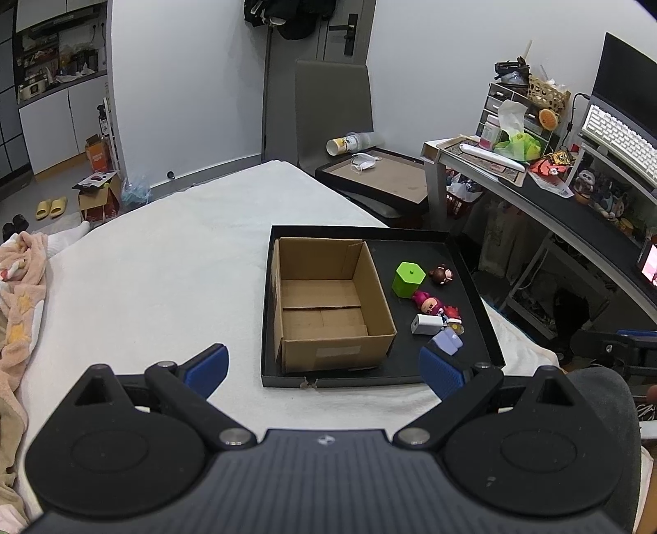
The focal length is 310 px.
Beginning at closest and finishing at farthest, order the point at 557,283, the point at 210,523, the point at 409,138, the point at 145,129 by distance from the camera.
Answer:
the point at 210,523
the point at 557,283
the point at 409,138
the point at 145,129

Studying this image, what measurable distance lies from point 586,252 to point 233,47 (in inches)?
71.09

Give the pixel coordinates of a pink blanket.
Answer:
[19,296]

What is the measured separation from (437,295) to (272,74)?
1.633 m

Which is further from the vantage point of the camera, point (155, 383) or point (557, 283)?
point (557, 283)

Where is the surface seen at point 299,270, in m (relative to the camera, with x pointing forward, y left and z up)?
(0.544, 0.046, 0.006)

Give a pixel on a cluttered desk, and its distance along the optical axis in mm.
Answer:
[575, 206], 519 mm

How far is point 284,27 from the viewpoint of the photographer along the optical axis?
3.638 feet

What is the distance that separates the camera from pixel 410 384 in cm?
43.9

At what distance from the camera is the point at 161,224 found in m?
0.663

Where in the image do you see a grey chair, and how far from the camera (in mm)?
(335, 111), 1038 mm

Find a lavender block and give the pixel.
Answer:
(446, 341)

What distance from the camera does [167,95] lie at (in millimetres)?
1253

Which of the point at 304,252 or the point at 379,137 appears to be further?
the point at 379,137

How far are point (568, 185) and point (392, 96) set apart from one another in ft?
2.587

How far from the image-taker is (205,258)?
0.596 meters

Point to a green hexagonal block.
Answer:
(407, 279)

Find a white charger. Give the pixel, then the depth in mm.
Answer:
[425, 325], 492 mm

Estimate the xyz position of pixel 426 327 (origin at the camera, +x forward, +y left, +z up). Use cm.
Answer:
(49.5, -17.2, -9.1)

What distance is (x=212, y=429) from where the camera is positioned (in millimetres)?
60

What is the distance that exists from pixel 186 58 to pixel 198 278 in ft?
4.525

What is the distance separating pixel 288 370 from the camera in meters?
0.410

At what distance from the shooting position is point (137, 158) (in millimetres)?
1350
